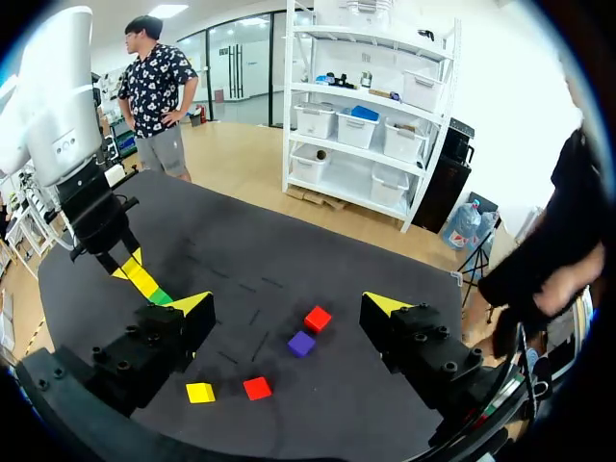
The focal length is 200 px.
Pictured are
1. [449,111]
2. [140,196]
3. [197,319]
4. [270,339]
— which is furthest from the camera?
[449,111]

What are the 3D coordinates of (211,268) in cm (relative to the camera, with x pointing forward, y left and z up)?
(38.1, 17.0, -8.8)

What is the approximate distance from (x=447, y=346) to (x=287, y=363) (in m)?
0.278

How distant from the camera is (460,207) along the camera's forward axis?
4.092 ft

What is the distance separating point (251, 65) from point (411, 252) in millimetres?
3479

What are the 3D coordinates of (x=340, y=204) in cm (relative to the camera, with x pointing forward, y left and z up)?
(166.6, -37.3, 16.7)

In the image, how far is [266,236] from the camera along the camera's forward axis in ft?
1.489

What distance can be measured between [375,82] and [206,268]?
1.749 metres

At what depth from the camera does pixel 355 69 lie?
1.271 metres

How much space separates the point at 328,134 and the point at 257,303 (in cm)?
135.4

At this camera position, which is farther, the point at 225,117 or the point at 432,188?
the point at 225,117

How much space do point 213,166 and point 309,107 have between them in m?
1.347

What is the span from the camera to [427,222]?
1.488m

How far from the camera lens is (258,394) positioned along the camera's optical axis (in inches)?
7.75

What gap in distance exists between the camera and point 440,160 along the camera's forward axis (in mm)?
1148

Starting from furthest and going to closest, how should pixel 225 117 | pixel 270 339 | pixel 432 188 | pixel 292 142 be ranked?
pixel 225 117 → pixel 292 142 → pixel 432 188 → pixel 270 339

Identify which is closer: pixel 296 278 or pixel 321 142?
pixel 296 278

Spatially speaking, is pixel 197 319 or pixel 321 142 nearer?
pixel 197 319

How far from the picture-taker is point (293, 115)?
5.293 ft

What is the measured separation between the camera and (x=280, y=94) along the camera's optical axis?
2766 millimetres

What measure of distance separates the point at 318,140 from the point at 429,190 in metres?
0.949

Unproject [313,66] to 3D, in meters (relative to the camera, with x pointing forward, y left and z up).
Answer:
(1.378, -0.156, 1.374)

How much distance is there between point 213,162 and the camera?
86.93 inches
